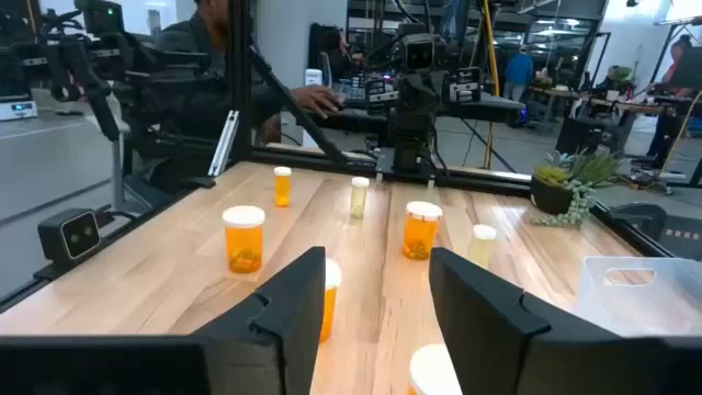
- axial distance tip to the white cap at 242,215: 10 in.
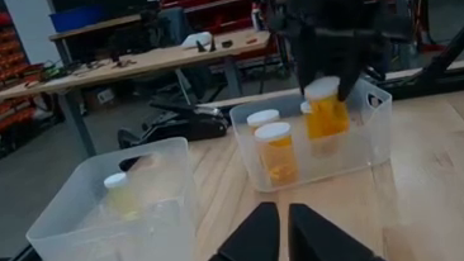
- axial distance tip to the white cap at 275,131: 15 in.
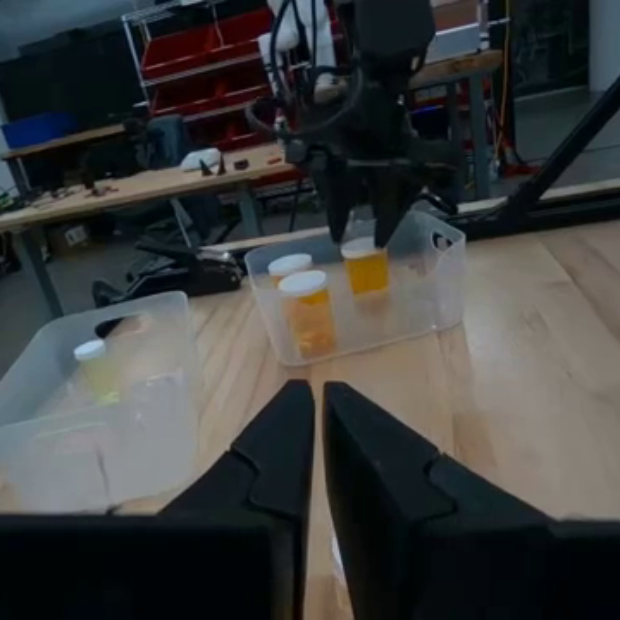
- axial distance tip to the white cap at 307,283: 15 in.
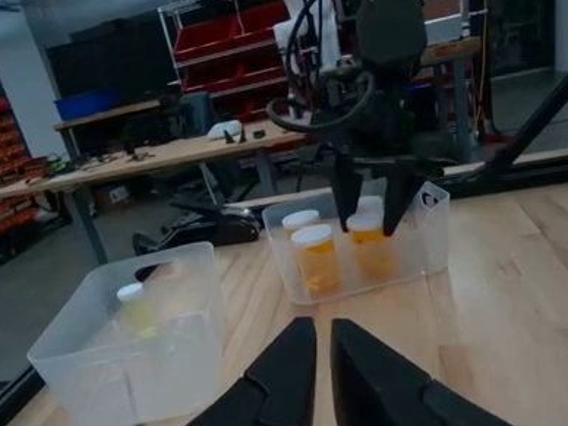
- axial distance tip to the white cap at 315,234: 15 in.
